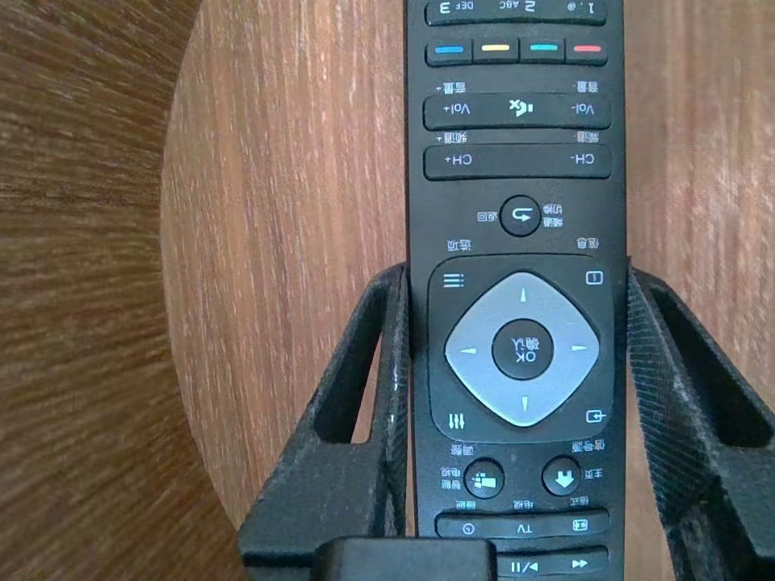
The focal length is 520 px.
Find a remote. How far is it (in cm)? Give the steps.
Position in the image: (518, 161)
Edges: (410, 291), (624, 289)
Size in the image = √((624 − 410)² + (291 − 289)²) = 214 px
Physical size ≈ 4.8 cm
Distance from the camera = focal length × physical size ÷ size in the image = 520 × 4.8 ÷ 214 = 11.7 cm
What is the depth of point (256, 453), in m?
0.165
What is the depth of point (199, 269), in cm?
15.9
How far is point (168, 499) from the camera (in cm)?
15.0
